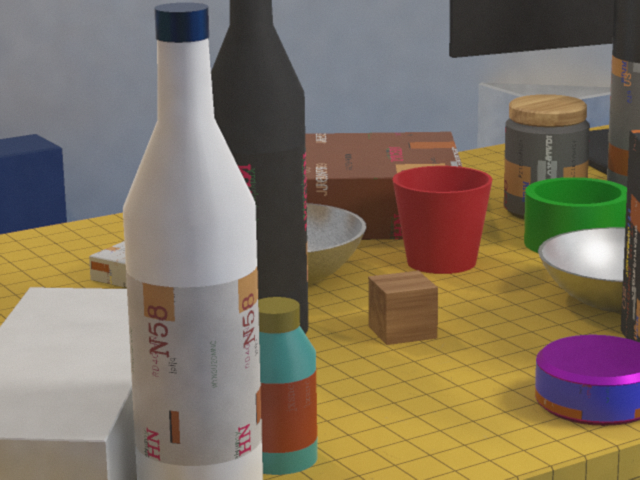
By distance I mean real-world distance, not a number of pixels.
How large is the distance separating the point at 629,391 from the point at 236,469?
0.928 ft

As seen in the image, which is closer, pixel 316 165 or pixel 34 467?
pixel 34 467

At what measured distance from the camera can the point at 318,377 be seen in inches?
46.91

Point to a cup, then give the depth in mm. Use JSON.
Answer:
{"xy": [442, 216], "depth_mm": 1376}

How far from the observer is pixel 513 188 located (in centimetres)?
153.8

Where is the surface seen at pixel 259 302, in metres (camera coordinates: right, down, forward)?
(-0.038, 0.039, 1.039)

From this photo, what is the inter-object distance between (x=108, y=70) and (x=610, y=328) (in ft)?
8.52

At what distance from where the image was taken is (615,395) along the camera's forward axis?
1.09m

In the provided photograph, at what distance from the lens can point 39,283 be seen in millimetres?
1393

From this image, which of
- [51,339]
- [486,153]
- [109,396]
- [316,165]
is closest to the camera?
[109,396]

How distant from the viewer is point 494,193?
1.63 metres

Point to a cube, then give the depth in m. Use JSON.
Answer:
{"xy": [403, 307], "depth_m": 1.244}

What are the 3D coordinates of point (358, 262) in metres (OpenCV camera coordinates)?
(0.033, 0.019, 1.433)

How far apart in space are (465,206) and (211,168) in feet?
1.59

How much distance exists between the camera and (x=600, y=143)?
5.788ft

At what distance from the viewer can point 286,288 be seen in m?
1.24

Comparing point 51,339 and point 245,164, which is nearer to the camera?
point 51,339

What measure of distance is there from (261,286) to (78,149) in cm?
263.7

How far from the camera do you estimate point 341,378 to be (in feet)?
3.90
